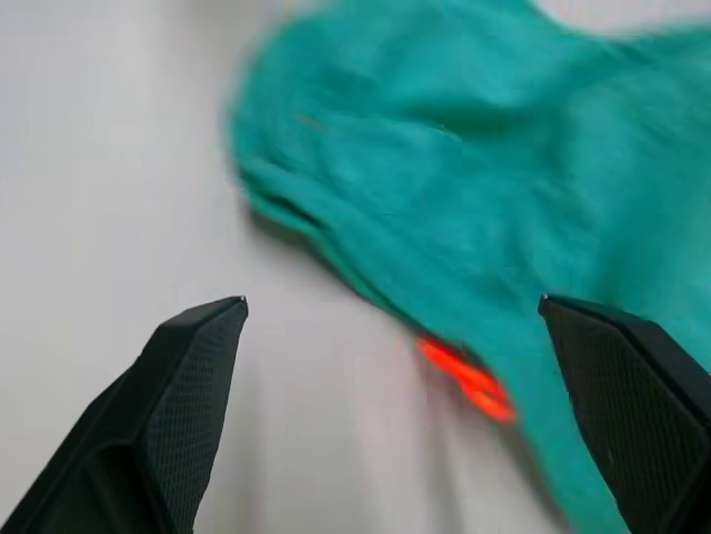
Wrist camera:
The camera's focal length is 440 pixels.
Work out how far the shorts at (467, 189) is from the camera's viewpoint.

around 219 mm

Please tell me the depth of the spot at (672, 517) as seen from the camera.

around 62 mm

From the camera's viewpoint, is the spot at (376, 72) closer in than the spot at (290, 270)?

no

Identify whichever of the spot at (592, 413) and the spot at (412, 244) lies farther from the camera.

the spot at (412, 244)

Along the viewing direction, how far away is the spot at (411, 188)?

around 206 mm

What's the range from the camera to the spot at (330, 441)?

around 166 mm

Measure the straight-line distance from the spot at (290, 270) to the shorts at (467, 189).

around 100 mm

